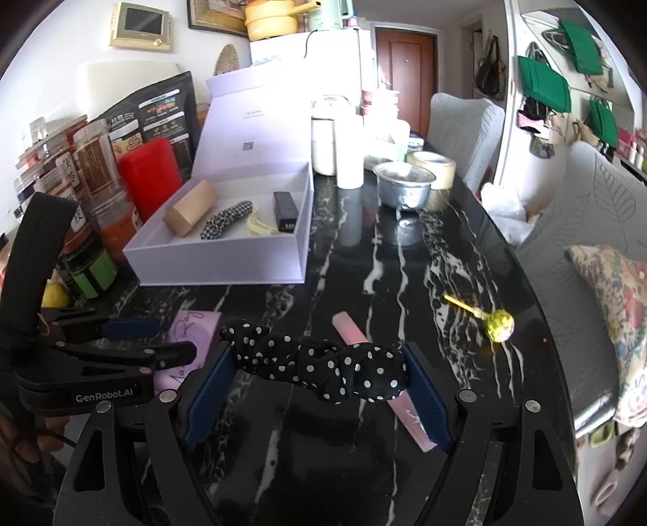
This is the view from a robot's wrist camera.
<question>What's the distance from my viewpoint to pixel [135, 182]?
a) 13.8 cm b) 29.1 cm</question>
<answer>b) 29.1 cm</answer>
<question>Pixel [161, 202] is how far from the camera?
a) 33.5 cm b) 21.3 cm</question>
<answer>a) 33.5 cm</answer>
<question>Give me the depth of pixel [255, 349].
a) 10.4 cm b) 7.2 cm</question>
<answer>a) 10.4 cm</answer>
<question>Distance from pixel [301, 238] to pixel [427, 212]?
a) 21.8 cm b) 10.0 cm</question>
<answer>a) 21.8 cm</answer>
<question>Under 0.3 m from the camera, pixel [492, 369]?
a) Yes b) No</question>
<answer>a) Yes</answer>
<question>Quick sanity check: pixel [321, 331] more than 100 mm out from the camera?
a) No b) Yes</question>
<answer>b) Yes</answer>
